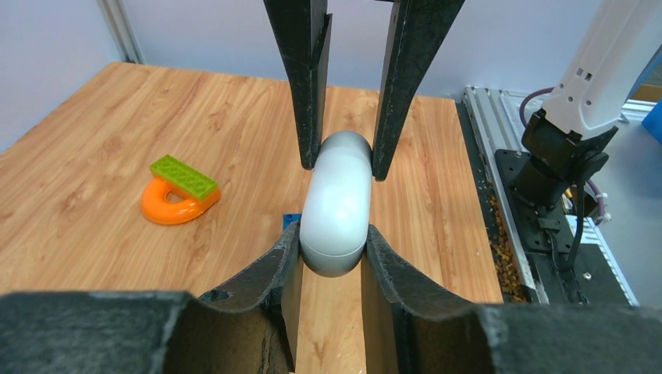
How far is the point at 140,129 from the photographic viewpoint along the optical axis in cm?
55.1

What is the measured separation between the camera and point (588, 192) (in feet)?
1.683

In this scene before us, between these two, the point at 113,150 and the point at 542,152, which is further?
the point at 113,150

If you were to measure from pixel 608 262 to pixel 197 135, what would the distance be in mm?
618

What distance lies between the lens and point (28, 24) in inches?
20.24

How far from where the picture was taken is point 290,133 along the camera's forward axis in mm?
569

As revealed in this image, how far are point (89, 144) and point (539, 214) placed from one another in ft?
2.216

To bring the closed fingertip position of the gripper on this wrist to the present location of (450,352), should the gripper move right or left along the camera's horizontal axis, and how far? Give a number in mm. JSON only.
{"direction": "right", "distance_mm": 17}

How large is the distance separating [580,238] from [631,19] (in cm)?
25.9

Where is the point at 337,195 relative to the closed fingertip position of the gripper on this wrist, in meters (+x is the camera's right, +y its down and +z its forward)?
(0.002, -0.016, -0.033)

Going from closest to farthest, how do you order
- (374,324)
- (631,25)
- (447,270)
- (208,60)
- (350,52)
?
(374,324) < (631,25) < (447,270) < (350,52) < (208,60)

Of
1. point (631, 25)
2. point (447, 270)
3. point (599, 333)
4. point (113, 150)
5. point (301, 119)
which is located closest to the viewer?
point (599, 333)

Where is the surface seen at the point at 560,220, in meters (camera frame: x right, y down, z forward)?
(0.309, 0.042, 0.462)

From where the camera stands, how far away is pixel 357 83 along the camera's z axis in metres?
0.726

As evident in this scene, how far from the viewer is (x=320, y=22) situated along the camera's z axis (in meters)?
0.114

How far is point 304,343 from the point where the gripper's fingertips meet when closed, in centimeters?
24.0

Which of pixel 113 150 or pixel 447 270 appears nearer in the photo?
pixel 447 270

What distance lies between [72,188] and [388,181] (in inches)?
17.41

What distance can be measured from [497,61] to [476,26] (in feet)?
0.293

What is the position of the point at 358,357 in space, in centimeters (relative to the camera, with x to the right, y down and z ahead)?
(2.2, 16.8, 33.7)

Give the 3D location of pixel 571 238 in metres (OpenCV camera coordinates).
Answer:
(0.314, 0.064, 0.447)

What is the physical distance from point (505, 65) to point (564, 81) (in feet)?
1.152

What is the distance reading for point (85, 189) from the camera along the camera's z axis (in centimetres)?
45.7

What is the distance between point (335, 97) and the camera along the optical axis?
65.5cm

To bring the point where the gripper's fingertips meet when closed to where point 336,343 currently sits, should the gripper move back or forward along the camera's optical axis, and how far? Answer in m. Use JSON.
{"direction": "forward", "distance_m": 0.195}

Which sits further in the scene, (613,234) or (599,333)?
(613,234)

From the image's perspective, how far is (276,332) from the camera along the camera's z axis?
7.5 cm
